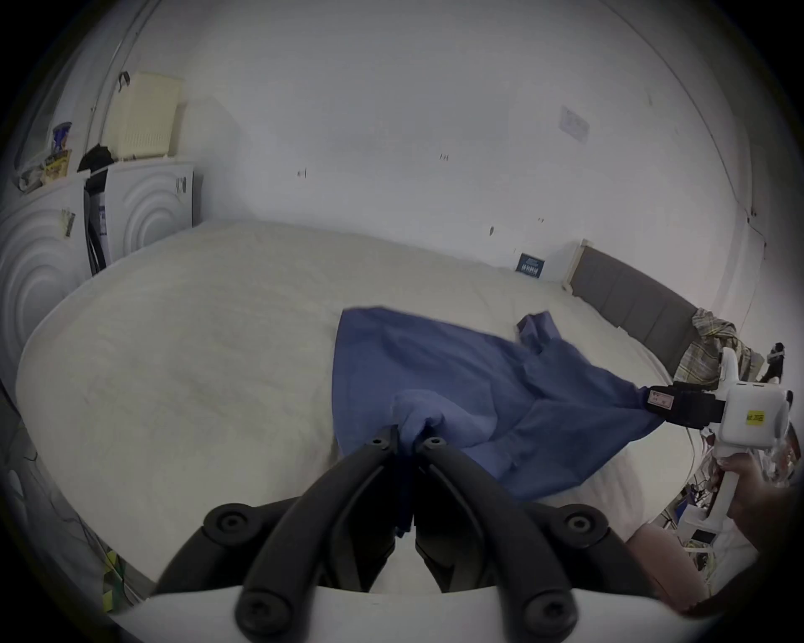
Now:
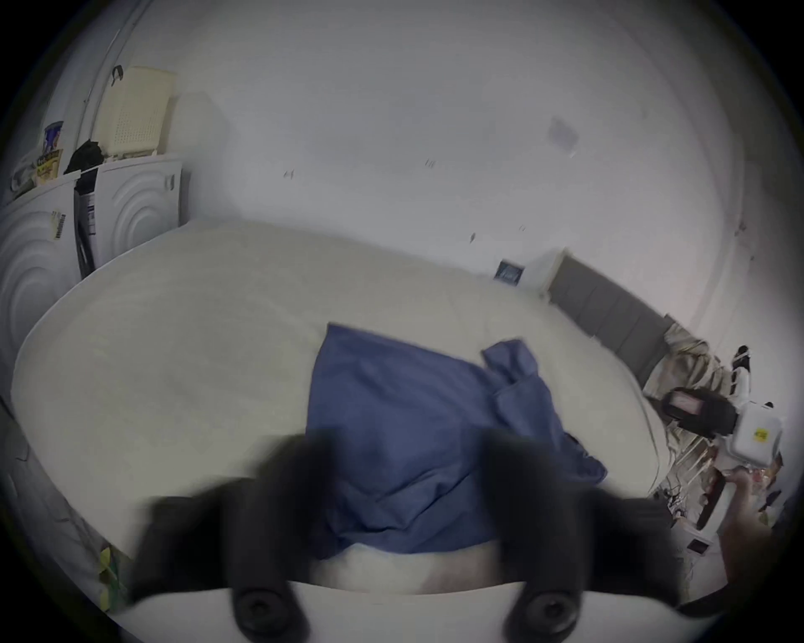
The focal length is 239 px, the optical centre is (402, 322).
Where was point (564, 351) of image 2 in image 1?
[593, 339]
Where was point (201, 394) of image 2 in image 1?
[209, 381]
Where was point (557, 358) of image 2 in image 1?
[587, 346]
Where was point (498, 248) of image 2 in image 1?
[516, 240]
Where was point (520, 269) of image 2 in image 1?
[541, 262]
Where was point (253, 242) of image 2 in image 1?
[268, 238]
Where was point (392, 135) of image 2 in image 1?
[404, 129]
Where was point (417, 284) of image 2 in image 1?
[439, 275]
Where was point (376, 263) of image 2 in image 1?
[396, 256]
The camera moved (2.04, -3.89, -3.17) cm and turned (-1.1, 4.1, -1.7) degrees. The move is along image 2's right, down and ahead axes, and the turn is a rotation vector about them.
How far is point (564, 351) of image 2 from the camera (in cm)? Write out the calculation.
In image 1: (593, 339)
Lens distortion: too large to triangulate
Estimated depth ≈ 70.8 cm
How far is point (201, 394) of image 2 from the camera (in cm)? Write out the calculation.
In image 1: (209, 381)
Lens distortion: too large to triangulate
Estimated depth ≈ 24.4 cm
